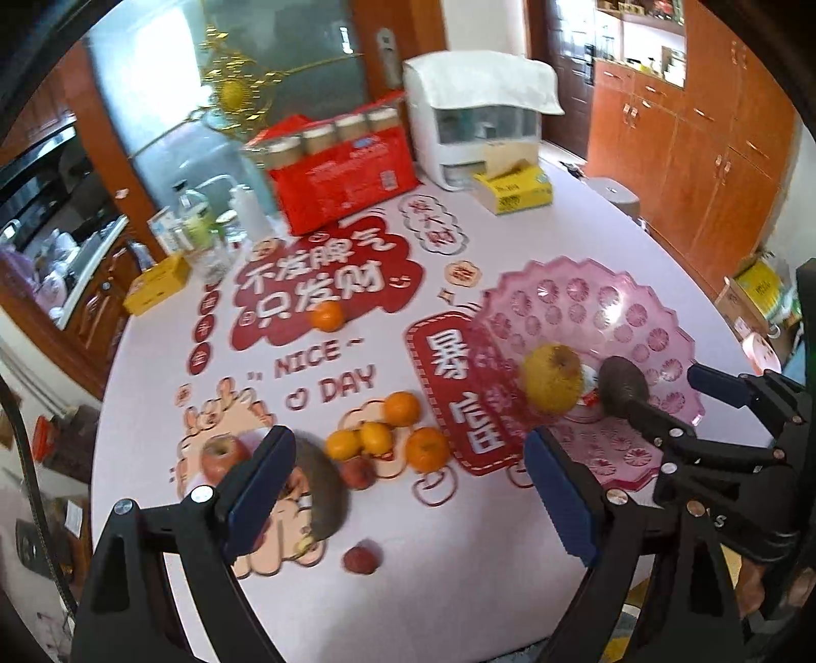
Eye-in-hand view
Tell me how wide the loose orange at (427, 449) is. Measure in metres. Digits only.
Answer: 0.041
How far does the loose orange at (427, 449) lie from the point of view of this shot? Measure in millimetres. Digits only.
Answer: 278
